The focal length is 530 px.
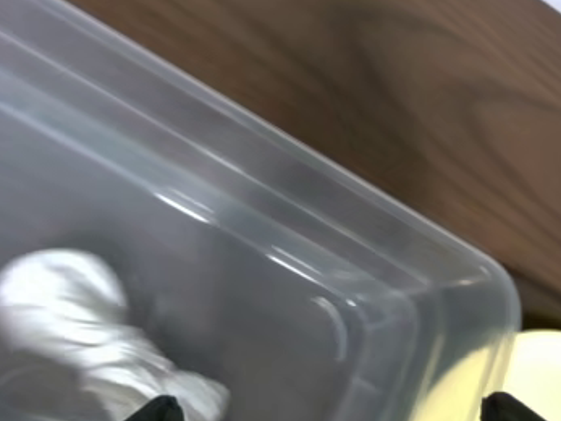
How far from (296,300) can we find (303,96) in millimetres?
106

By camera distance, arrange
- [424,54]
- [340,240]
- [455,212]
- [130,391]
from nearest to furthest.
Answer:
[130,391]
[340,240]
[455,212]
[424,54]

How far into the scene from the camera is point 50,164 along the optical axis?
0.237m

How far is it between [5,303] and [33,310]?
0.44 inches

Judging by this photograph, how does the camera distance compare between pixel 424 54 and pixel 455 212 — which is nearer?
pixel 455 212

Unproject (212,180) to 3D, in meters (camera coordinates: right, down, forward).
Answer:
(-0.031, -0.014, 0.252)

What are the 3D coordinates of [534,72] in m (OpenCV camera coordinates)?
(0.159, -0.087, 0.319)

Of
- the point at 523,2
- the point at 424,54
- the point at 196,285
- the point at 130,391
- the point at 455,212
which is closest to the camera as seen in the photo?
the point at 130,391

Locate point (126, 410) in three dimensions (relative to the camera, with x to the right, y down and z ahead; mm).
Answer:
(-60, 79, 208)

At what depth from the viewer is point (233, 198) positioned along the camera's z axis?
9.95 inches

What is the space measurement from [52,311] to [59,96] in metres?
0.096

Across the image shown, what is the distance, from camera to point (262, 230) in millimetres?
252

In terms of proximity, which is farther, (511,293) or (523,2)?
(523,2)

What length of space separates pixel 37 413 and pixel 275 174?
145 mm

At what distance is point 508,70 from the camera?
1.033 ft

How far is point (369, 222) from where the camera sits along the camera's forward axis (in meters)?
0.268

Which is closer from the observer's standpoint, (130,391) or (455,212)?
(130,391)

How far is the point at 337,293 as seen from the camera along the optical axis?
0.253 m

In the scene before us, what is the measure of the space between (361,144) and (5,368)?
19.1 centimetres

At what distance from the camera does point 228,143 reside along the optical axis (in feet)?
0.854

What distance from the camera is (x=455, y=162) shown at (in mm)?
290

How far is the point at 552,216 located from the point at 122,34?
0.253 meters

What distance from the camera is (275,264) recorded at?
0.250 meters
